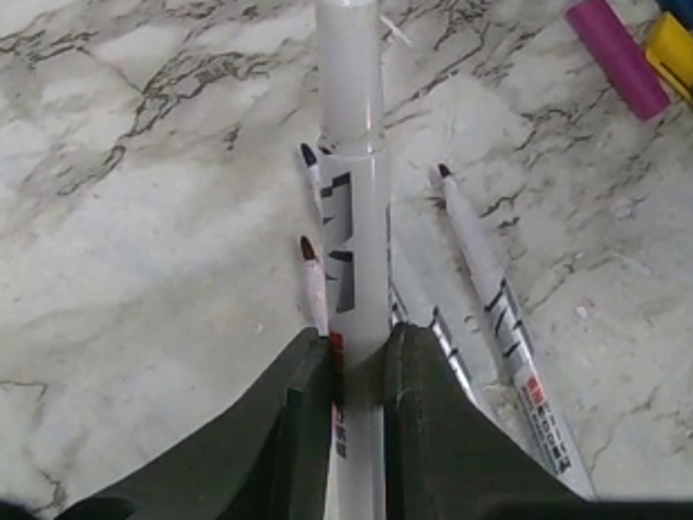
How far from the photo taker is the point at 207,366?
0.245m

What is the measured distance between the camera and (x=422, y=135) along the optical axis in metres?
0.257

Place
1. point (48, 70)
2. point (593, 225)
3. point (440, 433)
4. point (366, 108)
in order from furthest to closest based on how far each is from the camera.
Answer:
point (593, 225), point (48, 70), point (366, 108), point (440, 433)

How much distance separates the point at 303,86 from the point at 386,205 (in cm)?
13.0

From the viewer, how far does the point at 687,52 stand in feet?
0.862

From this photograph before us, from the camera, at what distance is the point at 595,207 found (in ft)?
0.877

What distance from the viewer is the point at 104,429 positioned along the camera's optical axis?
0.240m

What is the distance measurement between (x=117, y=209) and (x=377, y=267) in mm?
128

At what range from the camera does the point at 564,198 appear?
26.5 cm

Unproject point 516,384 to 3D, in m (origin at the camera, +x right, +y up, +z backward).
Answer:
(0.050, -0.036, -0.255)

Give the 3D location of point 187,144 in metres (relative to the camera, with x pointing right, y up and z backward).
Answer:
(-0.044, 0.032, -0.245)

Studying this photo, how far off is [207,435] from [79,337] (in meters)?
0.151

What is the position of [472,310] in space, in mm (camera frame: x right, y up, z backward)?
(37, -15, -260)

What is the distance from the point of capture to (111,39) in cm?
24.2

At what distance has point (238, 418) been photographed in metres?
0.104

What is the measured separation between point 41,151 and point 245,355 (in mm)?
77

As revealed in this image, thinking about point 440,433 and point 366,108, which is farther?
point 366,108

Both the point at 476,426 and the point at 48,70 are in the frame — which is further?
the point at 48,70

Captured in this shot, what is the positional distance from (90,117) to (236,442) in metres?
0.166

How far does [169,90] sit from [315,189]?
0.048 meters

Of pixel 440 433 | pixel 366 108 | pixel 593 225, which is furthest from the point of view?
pixel 593 225

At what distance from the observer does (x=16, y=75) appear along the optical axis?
0.237 m

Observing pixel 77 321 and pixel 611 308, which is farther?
pixel 611 308
